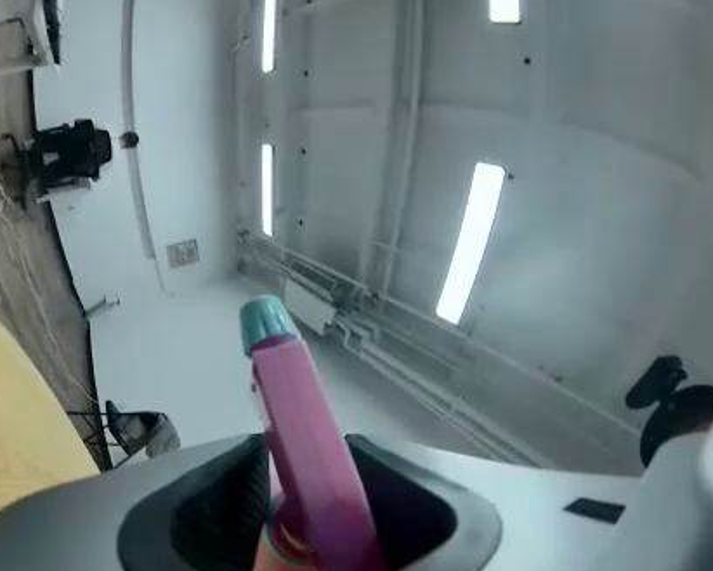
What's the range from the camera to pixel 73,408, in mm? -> ~1462 mm
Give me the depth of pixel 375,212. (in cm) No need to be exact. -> ~316 cm
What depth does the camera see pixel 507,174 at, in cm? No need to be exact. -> ~240 cm
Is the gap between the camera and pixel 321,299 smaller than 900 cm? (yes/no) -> yes
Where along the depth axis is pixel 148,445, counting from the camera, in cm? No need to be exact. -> ~150 cm
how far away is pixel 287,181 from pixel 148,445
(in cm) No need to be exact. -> ~387 cm
